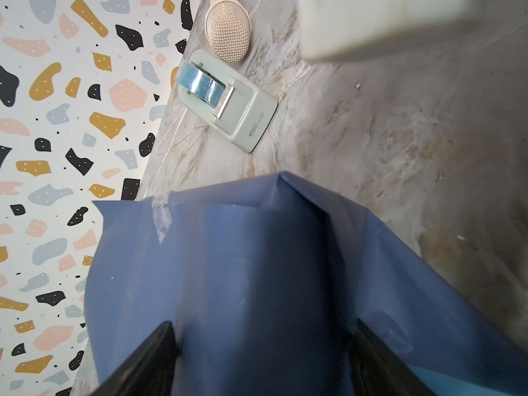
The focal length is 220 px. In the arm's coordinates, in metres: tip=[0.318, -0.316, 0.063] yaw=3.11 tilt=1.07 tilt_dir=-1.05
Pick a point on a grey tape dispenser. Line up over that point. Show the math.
Grey tape dispenser: at (219, 83)
Spot straight below the gripper: (322, 328)
Gap right in the image: about -0.056 m
Gap up in the image: about 0.187 m
Image right, in the arm's axes = (cos(yaw), sin(yaw)) = (cos(3.11), sin(3.11)) = (-1.000, 0.032)
Image up, in the arm's axes = (-sin(yaw), cos(yaw)) = (-0.032, -1.000)
Move = gap right * image right + gap up * image up = -0.056 * (-1.000, 0.032) + 0.187 * (-0.032, -1.000) = (0.050, -0.189) m
New position = tip + move = (0.318, -0.316) + (0.050, -0.189) = (0.368, -0.505) m
Distance to move = sqrt(0.050^2 + (-0.189)^2) = 0.196 m
Lined up before moving (within 0.02 m)? 0.196 >= 0.02, so no
